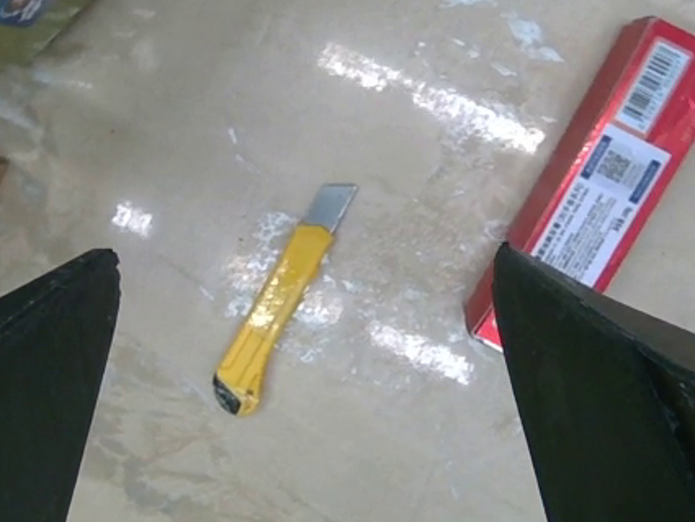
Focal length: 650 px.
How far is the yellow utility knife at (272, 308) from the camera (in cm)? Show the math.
Physical size ≈ 15.3 cm
Edges: (227, 409), (329, 186)
Size in pixels = √((329 − 227)² + (409 − 186)²) = 245 px
Depth = focal length × physical size ÷ size in pixels = 650 × 15.3 ÷ 245 = 40.6 cm
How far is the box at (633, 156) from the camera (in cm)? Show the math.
Physical size ≈ 5.7 cm
Edges: (571, 121), (671, 178)
Size in pixels = √((671 − 571)² + (178 − 121)²) = 115 px
Depth = focal length × physical size ÷ size in pixels = 650 × 5.7 ÷ 115 = 32.2 cm
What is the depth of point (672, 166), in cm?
32.1
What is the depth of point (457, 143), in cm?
37.3
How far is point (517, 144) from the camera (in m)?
0.369
